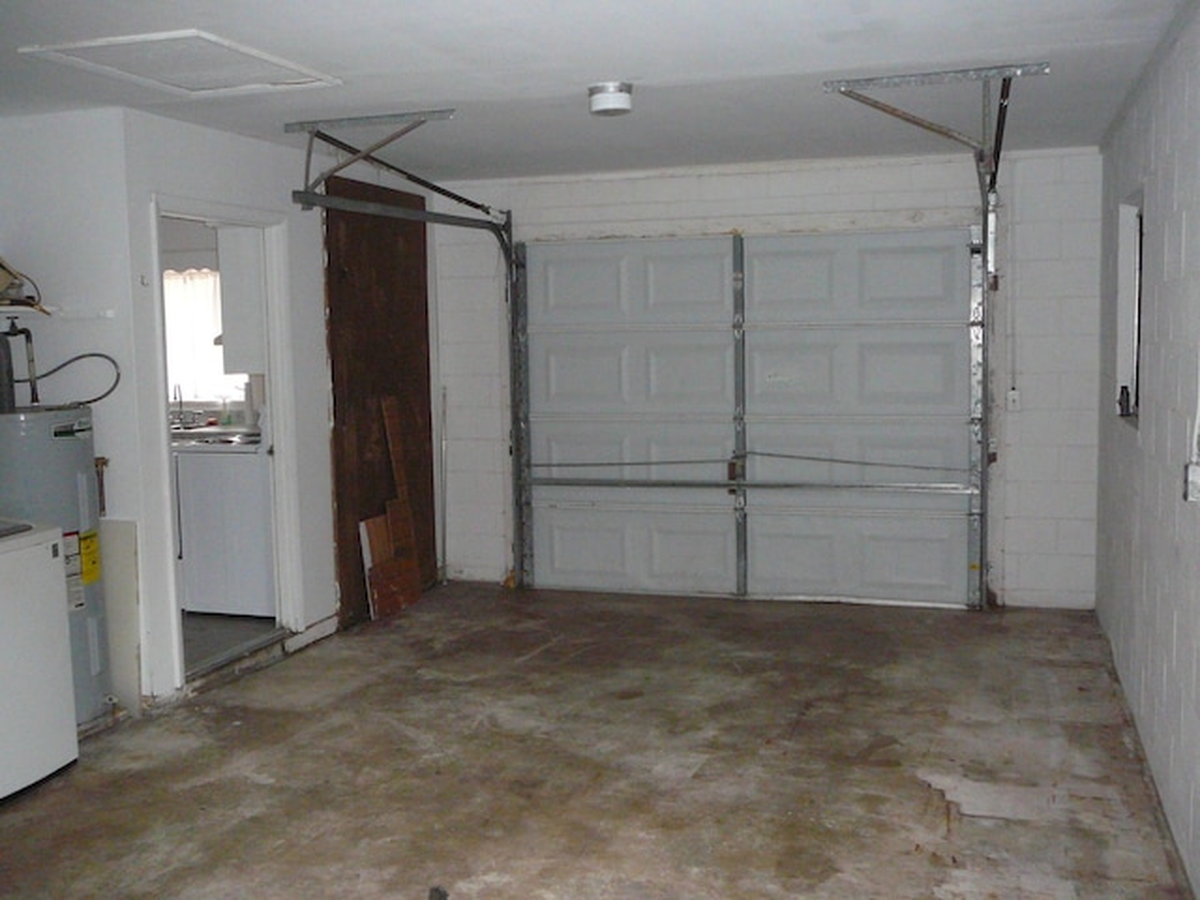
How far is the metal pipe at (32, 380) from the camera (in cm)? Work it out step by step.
Endpoints: (4, 317), (14, 409)
Physical size ≈ 37.8 cm
Size in the image = √((14 − 4)² + (409 − 317)²) = 93 px
Focal length ≈ 1150 px
Depth = focal length × physical size ÷ size in the image = 1150 × 37.8 ÷ 93 = 467.4 cm
